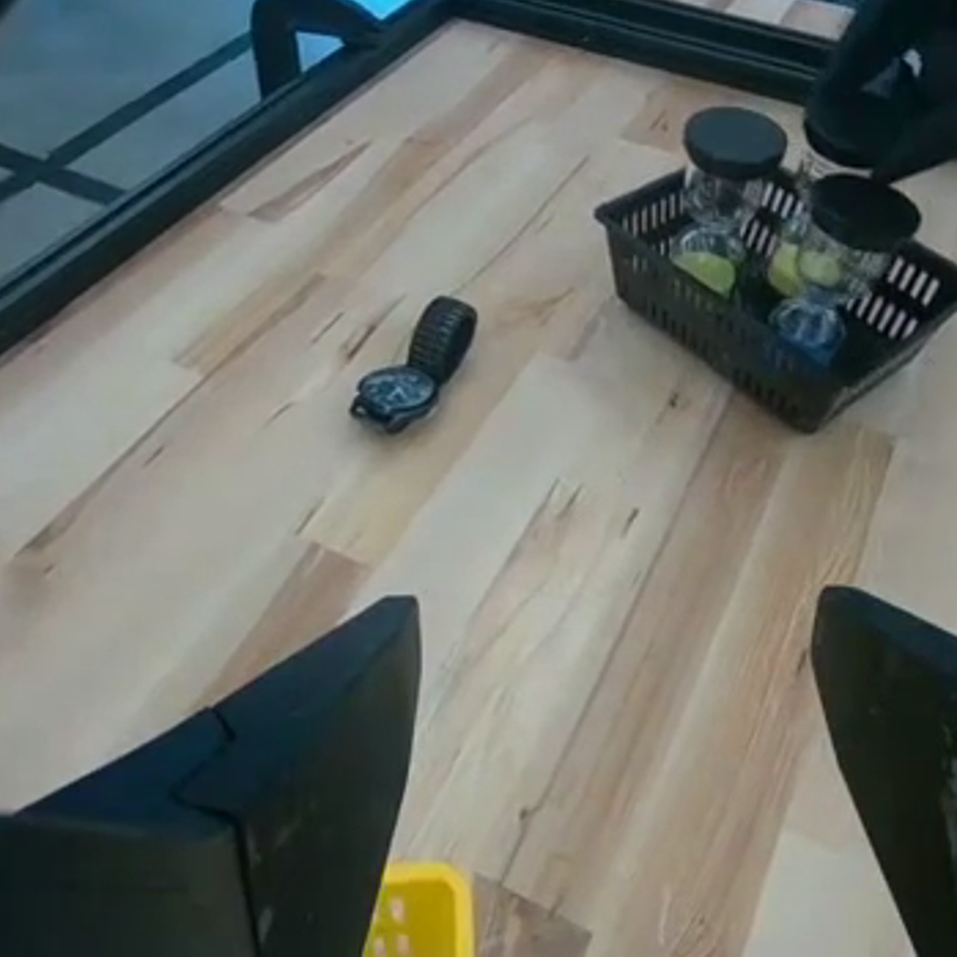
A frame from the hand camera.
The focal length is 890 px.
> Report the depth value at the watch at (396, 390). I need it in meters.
0.399m
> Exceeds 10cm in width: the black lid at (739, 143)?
no
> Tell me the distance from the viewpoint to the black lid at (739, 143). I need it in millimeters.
393mm
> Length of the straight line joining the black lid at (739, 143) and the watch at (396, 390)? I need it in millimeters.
188mm
